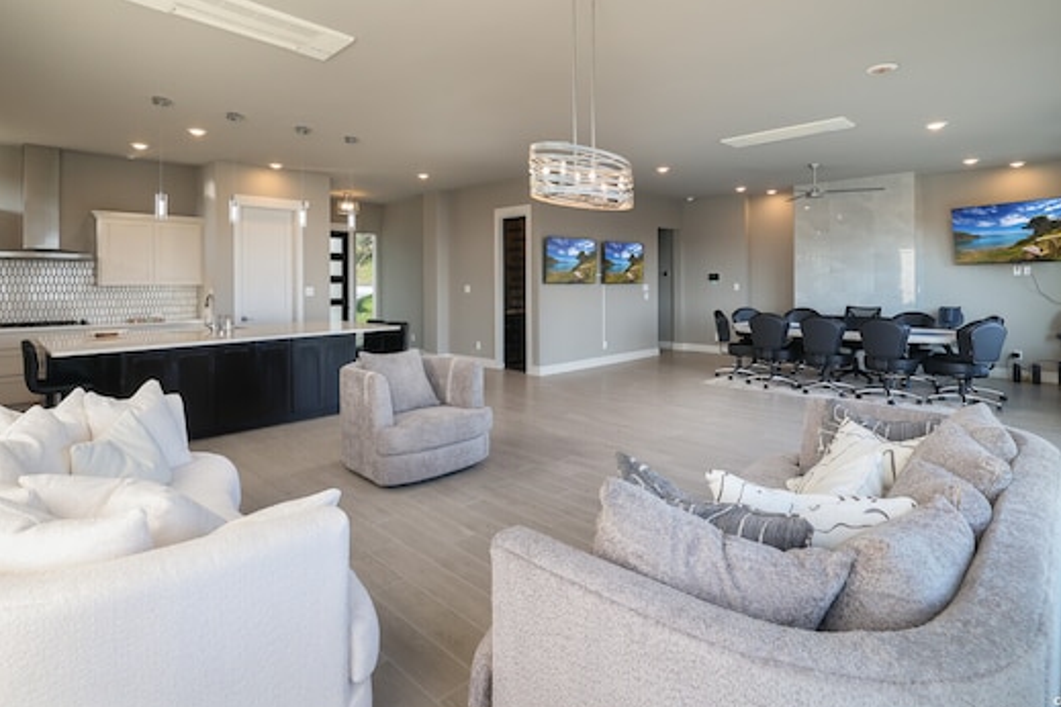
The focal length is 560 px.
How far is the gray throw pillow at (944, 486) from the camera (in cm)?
155.9
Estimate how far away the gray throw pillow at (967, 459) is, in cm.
175.6
